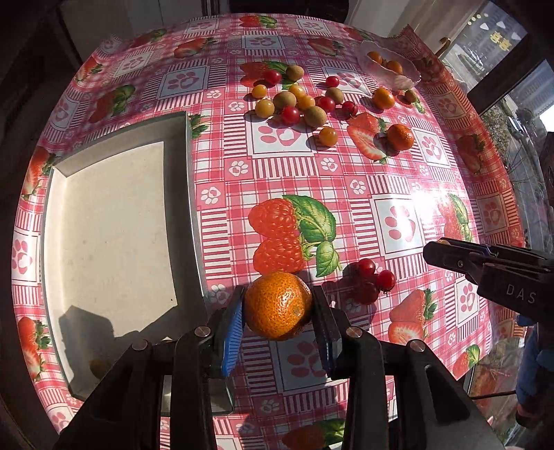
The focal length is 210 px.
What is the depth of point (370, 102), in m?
0.263
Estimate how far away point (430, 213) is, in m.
0.235
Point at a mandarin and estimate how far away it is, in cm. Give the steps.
Position in the image: (277, 305)
Endpoints: (277, 341), (279, 271)
Size in pixels = sqrt((279 - 277)^2 + (341 - 271)^2) = 70 px
Physical size: about 3.5 cm
Distance = focal length * physical size / size in pixels = 210 * 3.5 / 70 = 10.5 cm
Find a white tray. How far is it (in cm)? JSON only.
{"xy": [188, 193], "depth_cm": 16.5}
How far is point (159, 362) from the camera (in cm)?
6.0
